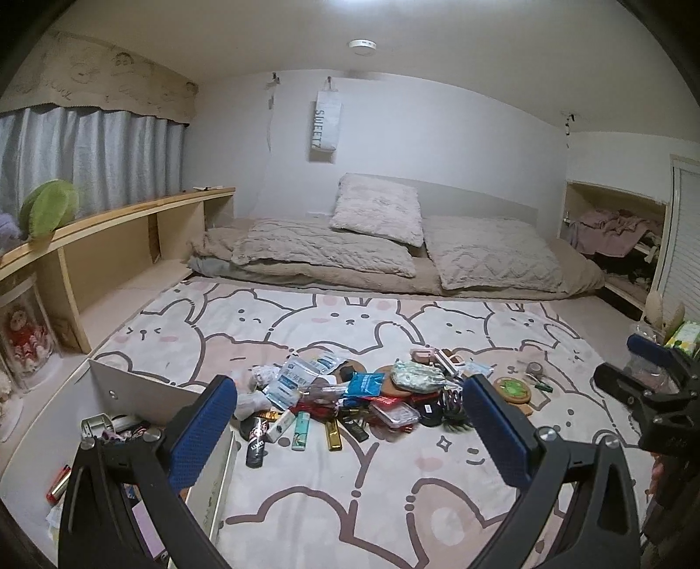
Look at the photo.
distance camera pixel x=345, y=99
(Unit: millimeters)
1021 millimeters
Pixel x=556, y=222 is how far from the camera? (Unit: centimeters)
127.9 centimeters
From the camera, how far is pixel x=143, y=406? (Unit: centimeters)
29.7 centimeters
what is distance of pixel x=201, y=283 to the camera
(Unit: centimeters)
82.1 centimeters
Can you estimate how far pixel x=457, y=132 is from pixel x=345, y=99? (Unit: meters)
0.583 meters
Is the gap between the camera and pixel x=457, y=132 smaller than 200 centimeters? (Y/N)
Y
